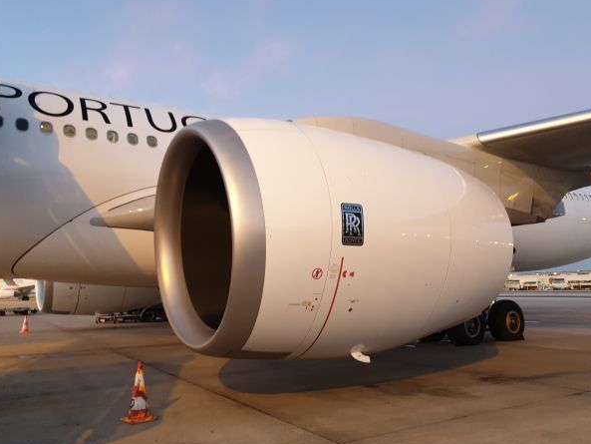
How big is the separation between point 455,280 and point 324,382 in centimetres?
173

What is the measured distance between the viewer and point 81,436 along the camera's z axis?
3.64 m

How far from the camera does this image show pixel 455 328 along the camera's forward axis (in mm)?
8433

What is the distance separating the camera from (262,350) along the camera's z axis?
382 centimetres

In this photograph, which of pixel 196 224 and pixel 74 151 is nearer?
pixel 196 224

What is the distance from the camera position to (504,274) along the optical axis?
5.13 m

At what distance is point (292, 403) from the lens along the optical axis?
447 cm

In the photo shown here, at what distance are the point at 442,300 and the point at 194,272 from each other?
2.23 metres

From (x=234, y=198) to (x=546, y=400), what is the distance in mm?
3201

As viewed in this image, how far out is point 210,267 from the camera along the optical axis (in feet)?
16.6

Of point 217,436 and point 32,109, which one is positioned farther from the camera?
point 32,109

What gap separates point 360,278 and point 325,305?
12.9 inches

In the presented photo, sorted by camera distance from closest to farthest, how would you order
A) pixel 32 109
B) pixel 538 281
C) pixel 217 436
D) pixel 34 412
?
pixel 217 436 → pixel 34 412 → pixel 32 109 → pixel 538 281

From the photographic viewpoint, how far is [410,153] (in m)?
4.91

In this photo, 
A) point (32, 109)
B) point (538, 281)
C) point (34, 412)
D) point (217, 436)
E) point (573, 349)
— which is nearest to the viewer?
point (217, 436)

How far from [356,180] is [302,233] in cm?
70

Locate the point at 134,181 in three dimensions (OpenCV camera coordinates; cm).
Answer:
(-192, -49, 631)

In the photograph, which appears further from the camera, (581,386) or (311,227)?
(581,386)

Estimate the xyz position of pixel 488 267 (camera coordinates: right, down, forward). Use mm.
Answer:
(1782, 422, 4898)

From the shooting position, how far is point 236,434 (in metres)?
3.62

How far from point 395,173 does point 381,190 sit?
0.32 meters

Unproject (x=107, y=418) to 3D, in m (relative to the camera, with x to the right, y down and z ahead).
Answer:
(-1.45, 1.51, 4.12)

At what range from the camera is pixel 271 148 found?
388 centimetres
